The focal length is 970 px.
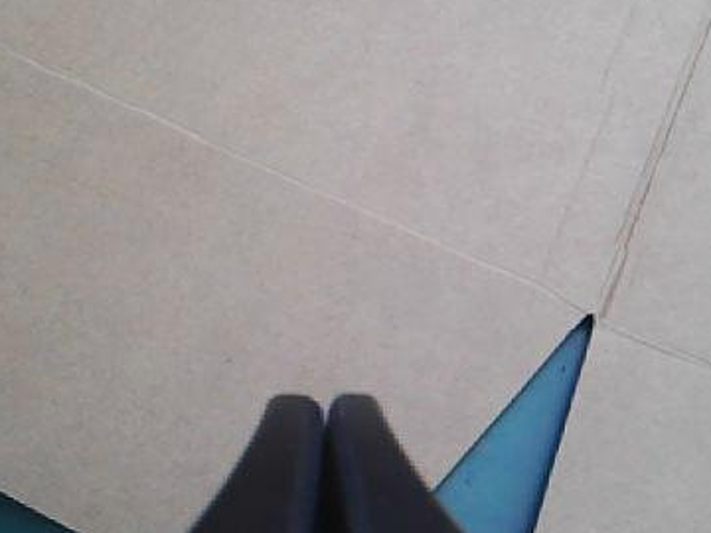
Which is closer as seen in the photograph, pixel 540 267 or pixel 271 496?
pixel 271 496

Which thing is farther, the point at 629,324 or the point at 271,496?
the point at 629,324

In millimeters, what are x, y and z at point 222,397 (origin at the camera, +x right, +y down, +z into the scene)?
(-32, 32, 236)

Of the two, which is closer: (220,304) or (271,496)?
(271,496)

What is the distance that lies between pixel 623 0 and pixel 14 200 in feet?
0.590

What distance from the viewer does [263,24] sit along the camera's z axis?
27.8 cm

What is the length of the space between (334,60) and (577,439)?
0.121 m

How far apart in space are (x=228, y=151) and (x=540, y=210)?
84mm

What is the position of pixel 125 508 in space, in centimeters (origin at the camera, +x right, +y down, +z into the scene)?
(-5.3, 5.5, 22.6)

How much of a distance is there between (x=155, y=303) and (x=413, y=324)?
0.065m

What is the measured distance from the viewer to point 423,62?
273mm

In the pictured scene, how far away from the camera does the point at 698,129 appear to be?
0.871 feet

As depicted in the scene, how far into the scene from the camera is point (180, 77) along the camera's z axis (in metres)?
0.271

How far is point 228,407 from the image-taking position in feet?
0.773

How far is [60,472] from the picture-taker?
0.229 m

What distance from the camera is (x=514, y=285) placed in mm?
248

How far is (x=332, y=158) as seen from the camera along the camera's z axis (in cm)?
26.1

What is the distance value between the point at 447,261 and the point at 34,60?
131 millimetres

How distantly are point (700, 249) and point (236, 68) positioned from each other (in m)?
0.133

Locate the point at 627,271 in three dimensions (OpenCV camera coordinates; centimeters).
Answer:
(6.8, 0.1, 25.0)

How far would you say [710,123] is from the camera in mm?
266
